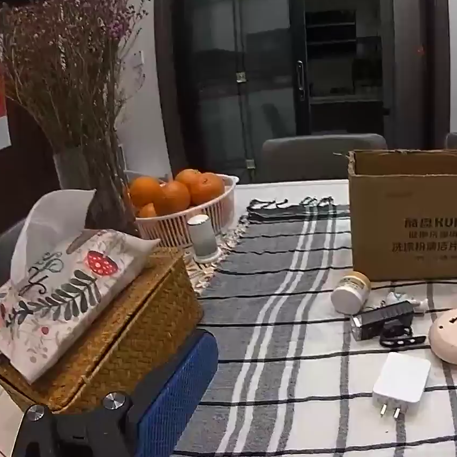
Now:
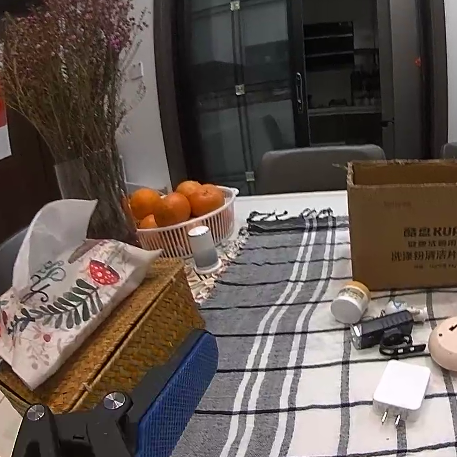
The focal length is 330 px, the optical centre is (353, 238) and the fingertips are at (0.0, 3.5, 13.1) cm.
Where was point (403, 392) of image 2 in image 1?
[403, 385]
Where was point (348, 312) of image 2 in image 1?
[348, 302]
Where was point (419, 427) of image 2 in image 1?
[418, 420]
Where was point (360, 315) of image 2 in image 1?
[360, 305]
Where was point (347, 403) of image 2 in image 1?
[347, 395]
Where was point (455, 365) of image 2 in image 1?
[455, 358]
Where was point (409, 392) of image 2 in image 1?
[409, 385]
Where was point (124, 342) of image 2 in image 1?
[122, 334]
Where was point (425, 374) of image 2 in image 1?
[425, 366]
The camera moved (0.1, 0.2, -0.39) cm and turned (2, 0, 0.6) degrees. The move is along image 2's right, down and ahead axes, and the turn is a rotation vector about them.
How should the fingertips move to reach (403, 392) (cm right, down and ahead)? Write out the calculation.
Match in image 1: (403, 385)
Lens distortion: too large to triangulate
Depth by eye ≈ 27.2 cm
Right of the camera ≈ 4.5 cm
Down from the camera ≈ 13.9 cm
Offset = (right, down, depth) - fingertips = (4.5, 13.9, 27.2) - (0.0, 3.5, 13.1) = (4.5, 10.4, 14.1) cm
Between the fingers? no
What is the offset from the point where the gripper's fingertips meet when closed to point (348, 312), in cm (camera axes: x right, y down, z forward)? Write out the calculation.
Match in image 1: (348, 302)
Lens distortion: small
Corrected for the turn = (348, 302) rotated by (-2, 0, -0.6) degrees = (349, 314)
Shift in y = 314 - 312 = 2 px, too small to triangulate
Depth by eye ≈ 38.4 cm
Right of the camera ≈ -0.6 cm
Down from the camera ≈ 8.8 cm
Offset = (right, down, depth) - fingertips = (-0.6, 8.8, 38.4) - (0.0, 3.5, 13.1) = (-0.6, 5.3, 25.3) cm
Between the fingers? no
